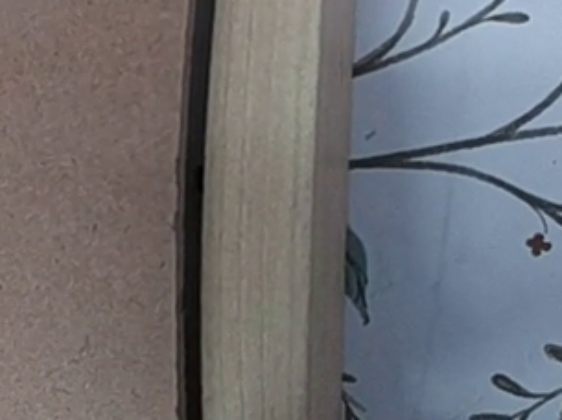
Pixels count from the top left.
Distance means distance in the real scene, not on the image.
How far is the spot at pixel (70,113) located from the spot at pixel (23,220)?
about 23 mm

Distance from camera to the spot at pixel (275,293): does it exceed 260 mm? Reply YES or NO.
NO

Quick sanity check: the spot at pixel (70,113) more than 200 mm out from the camera? Reply YES or NO.
NO

